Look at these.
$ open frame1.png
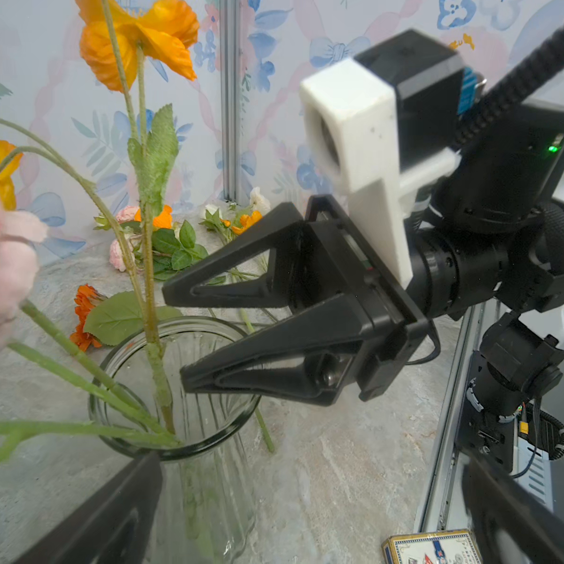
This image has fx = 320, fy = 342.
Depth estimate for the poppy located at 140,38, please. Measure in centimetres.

19.8

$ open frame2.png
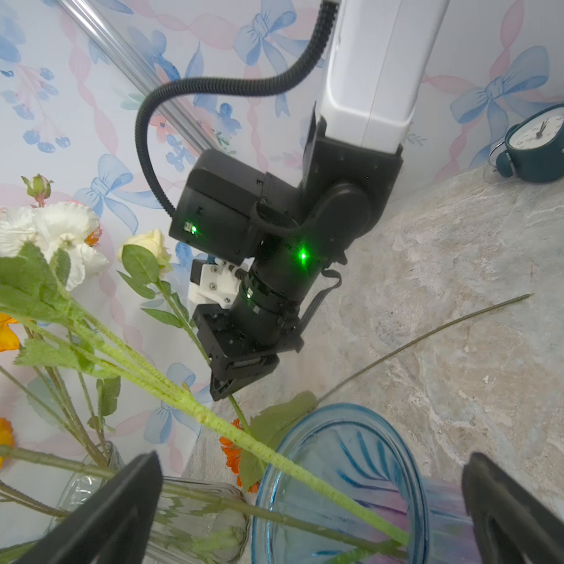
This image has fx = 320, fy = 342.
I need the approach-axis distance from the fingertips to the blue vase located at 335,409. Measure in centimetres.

7.1

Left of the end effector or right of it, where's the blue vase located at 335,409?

right

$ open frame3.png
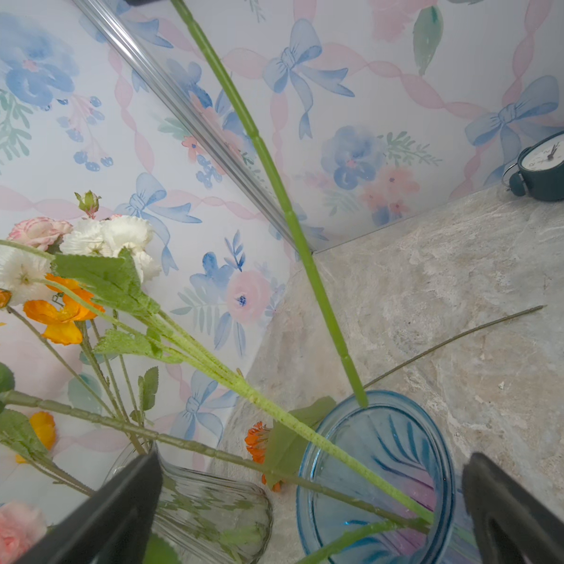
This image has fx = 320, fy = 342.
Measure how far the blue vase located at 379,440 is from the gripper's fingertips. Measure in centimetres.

13.8

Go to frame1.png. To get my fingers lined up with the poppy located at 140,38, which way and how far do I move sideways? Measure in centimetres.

left by 10.7

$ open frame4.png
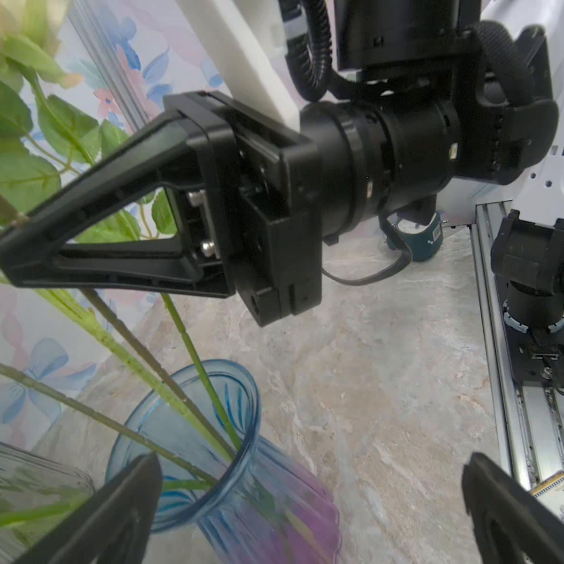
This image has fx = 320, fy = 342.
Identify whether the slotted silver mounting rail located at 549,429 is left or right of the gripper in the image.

right

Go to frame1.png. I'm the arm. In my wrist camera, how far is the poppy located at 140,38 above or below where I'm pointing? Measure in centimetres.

up by 12.9

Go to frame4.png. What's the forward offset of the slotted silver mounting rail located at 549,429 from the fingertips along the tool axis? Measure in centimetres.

17.0

